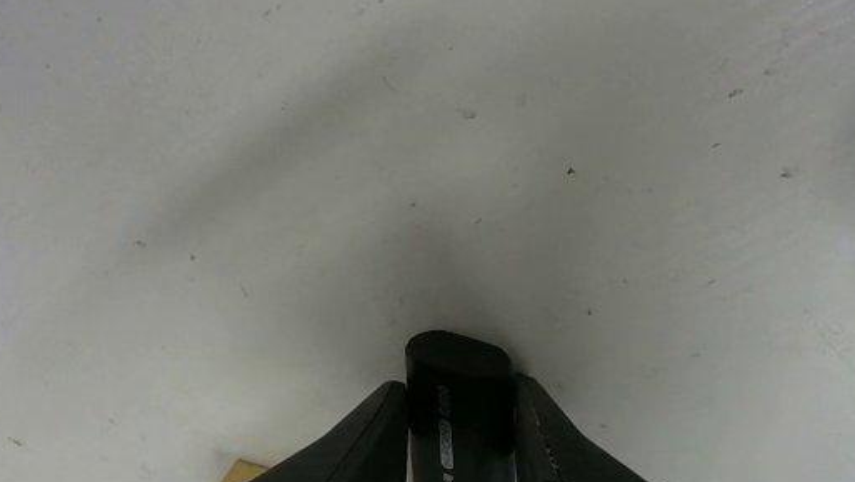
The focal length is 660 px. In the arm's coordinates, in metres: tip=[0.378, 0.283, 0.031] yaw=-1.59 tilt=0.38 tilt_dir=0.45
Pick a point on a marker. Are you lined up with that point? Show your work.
Marker: pixel (460, 382)
Where the gripper would land: (461, 393)
Offset right in the image ≈ 0.002 m
Offset up in the image ≈ 0.009 m
Image right, in the arm's axes = (cos(yaw), sin(yaw)) = (cos(-1.59), sin(-1.59)) = (-0.019, -1.000)
Image up, in the arm's axes = (-sin(yaw), cos(yaw)) = (1.000, -0.019)
Move = offset right × image right + offset up × image up = 0.002 × (-0.019, -1.000) + 0.009 × (1.000, -0.019) = (0.009, -0.002) m
Target = tip + move = (0.378, 0.283) + (0.009, -0.002) = (0.387, 0.281) m
Distance to move = √(0.009² + (-0.002)²) = 0.009 m
Lined up (within 0.02 m)? 0.009 < 0.02, so yes
